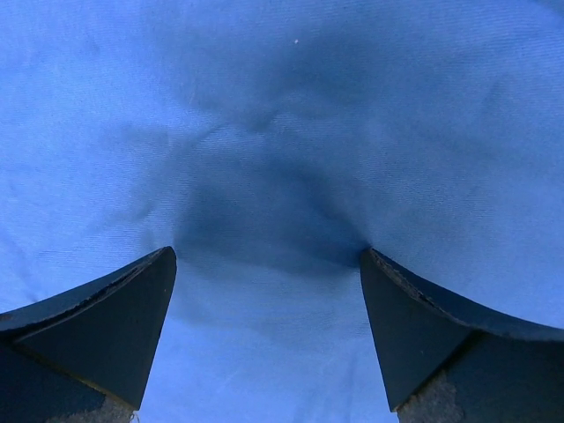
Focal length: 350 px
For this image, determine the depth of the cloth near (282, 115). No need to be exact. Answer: 0.12 metres.
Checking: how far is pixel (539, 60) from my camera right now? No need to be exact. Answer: 0.10 metres.
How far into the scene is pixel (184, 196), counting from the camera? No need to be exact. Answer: 0.14 metres.
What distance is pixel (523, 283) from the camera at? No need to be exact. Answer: 0.14 metres.
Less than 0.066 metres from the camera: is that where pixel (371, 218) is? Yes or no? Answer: No.
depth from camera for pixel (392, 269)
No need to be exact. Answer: 0.12 metres.
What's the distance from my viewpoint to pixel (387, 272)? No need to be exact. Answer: 0.11 metres.
